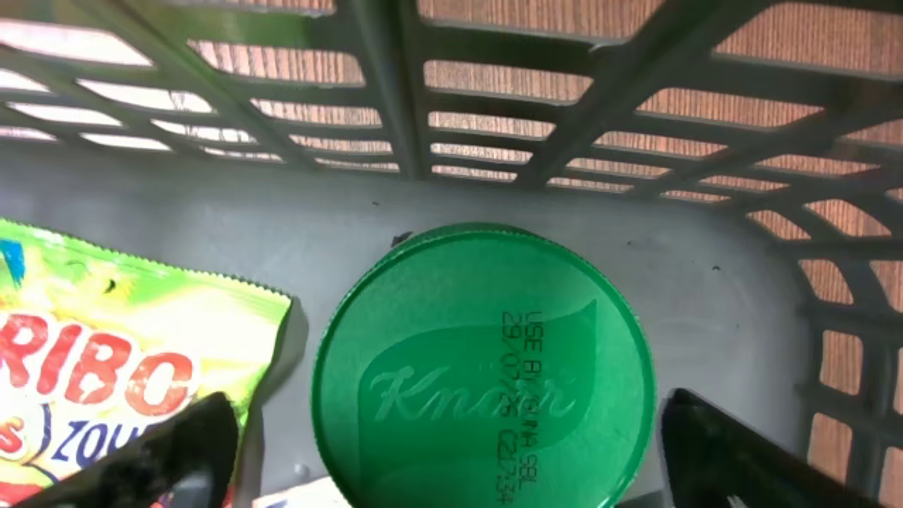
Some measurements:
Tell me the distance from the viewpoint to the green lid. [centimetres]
Approx. 8.6 cm
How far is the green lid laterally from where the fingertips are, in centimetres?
0.7 cm to the right
